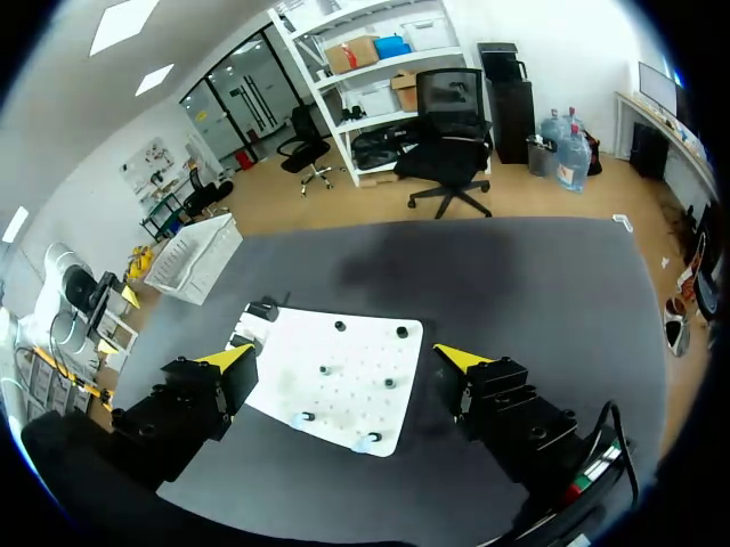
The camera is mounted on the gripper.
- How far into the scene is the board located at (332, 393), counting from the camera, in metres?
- Somewhere near 0.246 metres.
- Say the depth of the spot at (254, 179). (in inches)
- It's roughly 139.8 inches from the lens.
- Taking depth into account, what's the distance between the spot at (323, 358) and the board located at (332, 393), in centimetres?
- That's roughly 4.9 centimetres.
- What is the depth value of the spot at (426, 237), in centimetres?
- Approximately 35.8 centimetres.
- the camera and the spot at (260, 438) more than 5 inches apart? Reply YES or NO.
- YES
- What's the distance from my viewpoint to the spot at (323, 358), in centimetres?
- That's 28.2 centimetres.
